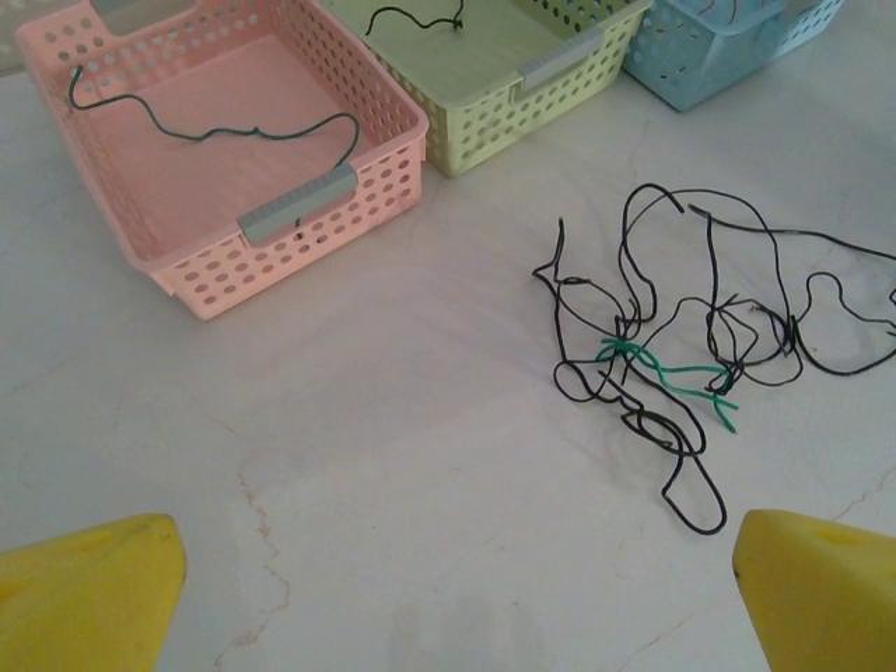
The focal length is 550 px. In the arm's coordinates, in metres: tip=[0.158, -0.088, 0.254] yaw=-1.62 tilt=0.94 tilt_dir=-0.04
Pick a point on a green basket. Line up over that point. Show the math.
Green basket: pixel (534, 83)
Going straight down, the gripper lands at: (463, 602)
Offset right in the image ≈ 0.058 m
Offset up in the image ≈ 0.335 m
Image right, in the arm's axes = (cos(yaw), sin(yaw)) = (cos(-1.62), sin(-1.62)) = (-0.049, -0.999)
Image up, in the arm's axes = (-sin(yaw), cos(yaw)) = (0.999, -0.049)
Move = offset right × image right + offset up × image up = 0.058 × (-0.049, -0.999) + 0.335 × (0.999, -0.049) = (0.332, -0.074) m
Goal = tip + move = (0.158, -0.088) + (0.332, -0.074) = (0.490, -0.162) m
Distance to move = √(0.332² + (-0.074)²) = 0.340 m
Already lined up (within 0.02 m)? 0.340 ≥ 0.02, so no
